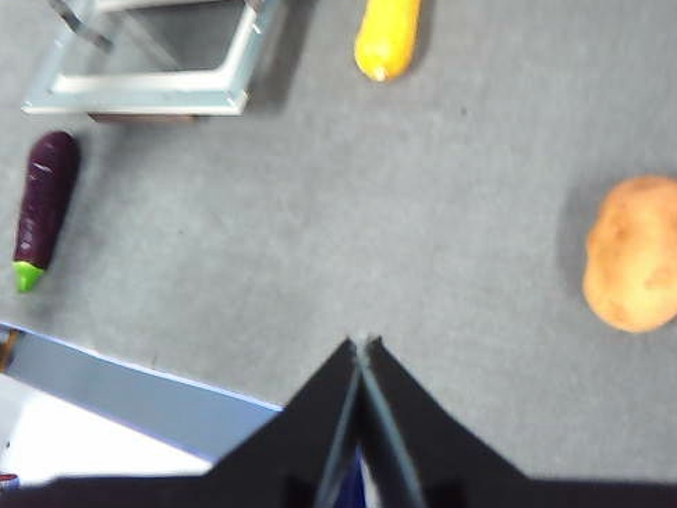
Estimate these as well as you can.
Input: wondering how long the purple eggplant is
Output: 16.6 cm
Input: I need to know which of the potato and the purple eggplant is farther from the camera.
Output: The purple eggplant
